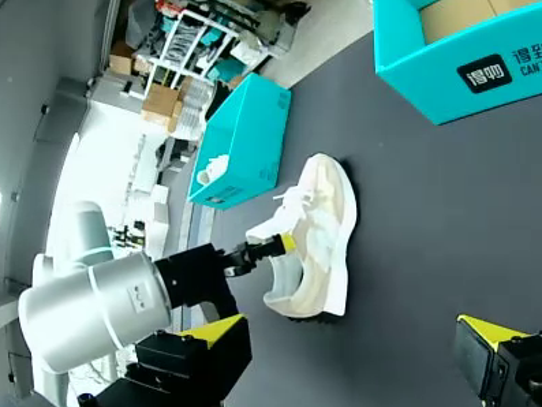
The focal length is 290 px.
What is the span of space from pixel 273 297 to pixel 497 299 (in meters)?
0.318

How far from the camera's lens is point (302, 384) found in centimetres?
47.6

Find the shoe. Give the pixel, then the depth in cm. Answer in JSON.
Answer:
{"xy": [314, 235], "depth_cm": 42.5}

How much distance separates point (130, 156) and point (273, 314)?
4.872 metres

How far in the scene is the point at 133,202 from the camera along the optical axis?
4018mm

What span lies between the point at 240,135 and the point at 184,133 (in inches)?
97.26

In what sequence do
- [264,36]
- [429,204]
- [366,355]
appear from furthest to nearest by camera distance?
1. [264,36]
2. [366,355]
3. [429,204]

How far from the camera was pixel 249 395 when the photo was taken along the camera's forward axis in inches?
25.47

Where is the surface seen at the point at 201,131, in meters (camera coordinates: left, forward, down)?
(0.767, 2.936, -0.745)

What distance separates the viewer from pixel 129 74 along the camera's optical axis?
4.323 metres

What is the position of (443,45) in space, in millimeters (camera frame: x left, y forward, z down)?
(-161, 220, -166)

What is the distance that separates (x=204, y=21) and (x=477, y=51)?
138.14 inches

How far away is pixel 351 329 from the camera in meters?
0.406

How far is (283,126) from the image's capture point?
761 mm

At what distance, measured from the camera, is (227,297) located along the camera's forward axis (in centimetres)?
34.3

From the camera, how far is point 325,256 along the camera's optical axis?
425 mm

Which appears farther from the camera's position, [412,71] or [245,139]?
[245,139]

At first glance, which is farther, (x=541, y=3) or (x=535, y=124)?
(x=535, y=124)
